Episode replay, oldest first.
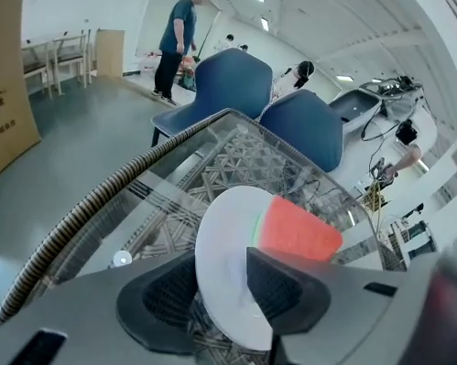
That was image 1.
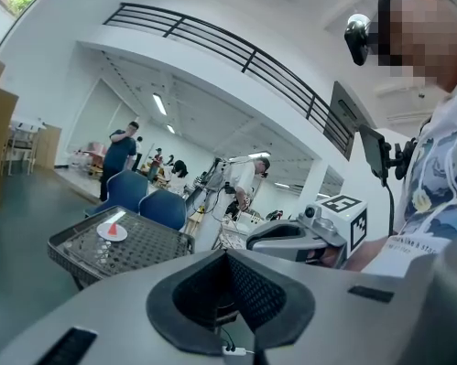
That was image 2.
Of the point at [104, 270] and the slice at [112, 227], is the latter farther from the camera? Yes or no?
yes
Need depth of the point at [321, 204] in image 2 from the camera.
0.23 m
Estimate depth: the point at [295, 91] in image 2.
2.26 m
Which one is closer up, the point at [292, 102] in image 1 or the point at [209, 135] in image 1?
the point at [209, 135] in image 1
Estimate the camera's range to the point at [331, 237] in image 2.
0.18 m
